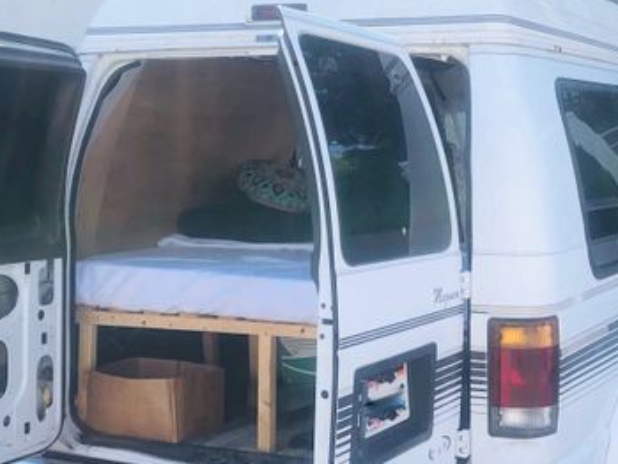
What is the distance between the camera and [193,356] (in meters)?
4.85

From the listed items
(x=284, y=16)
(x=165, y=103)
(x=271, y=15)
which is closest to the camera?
(x=284, y=16)

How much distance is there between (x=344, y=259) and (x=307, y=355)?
4.30 ft

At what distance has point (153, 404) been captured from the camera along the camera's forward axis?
14.0 feet

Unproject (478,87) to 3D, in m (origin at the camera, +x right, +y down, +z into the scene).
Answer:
(0.54, -0.46, 3.70)

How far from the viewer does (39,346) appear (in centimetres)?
420

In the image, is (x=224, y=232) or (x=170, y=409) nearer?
(x=170, y=409)

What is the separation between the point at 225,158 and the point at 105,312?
4.86 ft

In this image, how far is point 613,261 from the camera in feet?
14.0

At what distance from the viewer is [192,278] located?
419 centimetres

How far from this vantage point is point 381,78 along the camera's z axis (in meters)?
3.63

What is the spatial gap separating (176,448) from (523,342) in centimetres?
131

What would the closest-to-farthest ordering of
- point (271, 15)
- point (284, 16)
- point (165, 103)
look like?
point (284, 16) < point (271, 15) < point (165, 103)

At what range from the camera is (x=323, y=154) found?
126 inches

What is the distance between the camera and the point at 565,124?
4003 millimetres

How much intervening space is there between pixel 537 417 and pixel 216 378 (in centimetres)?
137

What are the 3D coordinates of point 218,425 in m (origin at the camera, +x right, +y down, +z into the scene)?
(-0.34, 0.73, 4.50)

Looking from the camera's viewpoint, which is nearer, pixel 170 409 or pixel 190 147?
pixel 170 409

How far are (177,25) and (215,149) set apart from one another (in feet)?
5.08

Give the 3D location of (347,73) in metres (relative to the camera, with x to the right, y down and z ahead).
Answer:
(0.12, -0.47, 3.50)

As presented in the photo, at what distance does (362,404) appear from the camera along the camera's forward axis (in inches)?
126

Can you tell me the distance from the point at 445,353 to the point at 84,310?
1478mm
